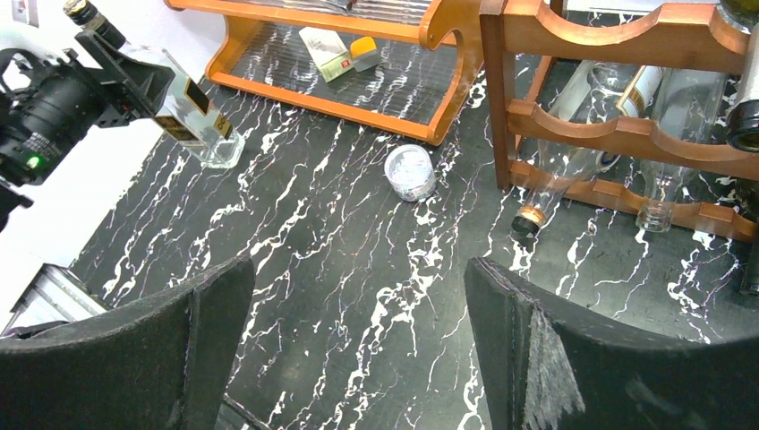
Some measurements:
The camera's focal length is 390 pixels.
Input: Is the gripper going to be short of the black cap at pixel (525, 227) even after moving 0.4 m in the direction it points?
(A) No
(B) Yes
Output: A
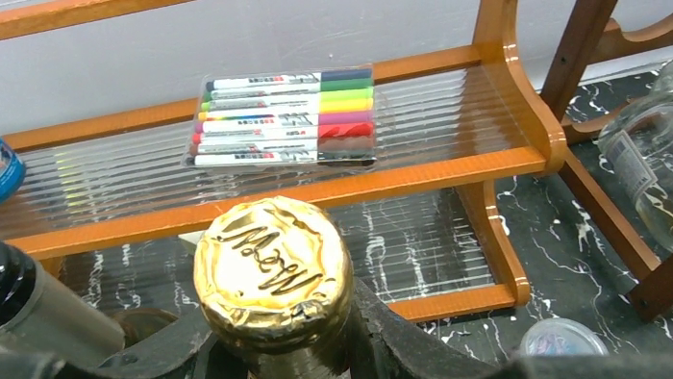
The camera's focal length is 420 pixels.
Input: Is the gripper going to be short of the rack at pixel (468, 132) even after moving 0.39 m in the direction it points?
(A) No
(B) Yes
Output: A
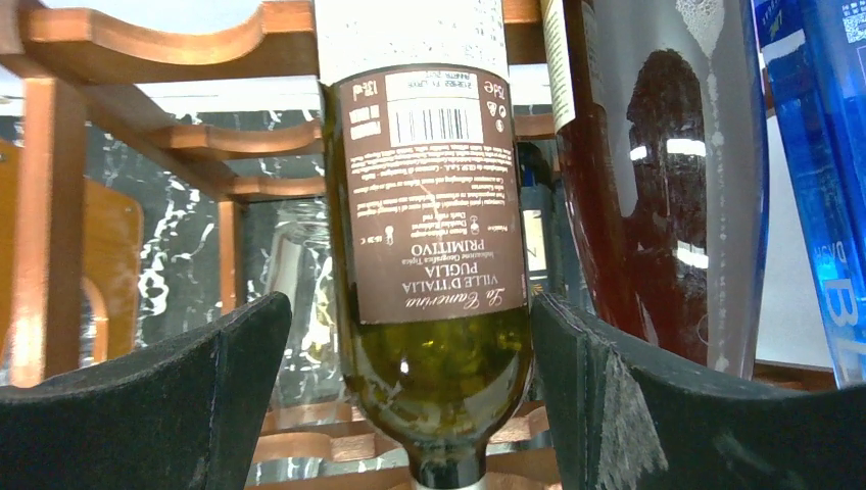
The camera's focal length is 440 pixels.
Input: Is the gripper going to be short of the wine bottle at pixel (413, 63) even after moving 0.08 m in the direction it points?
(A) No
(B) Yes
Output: A
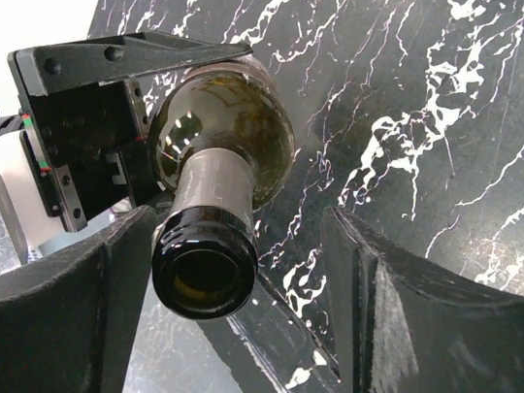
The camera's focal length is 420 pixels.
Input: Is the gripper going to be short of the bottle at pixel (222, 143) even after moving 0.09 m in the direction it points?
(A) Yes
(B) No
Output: B
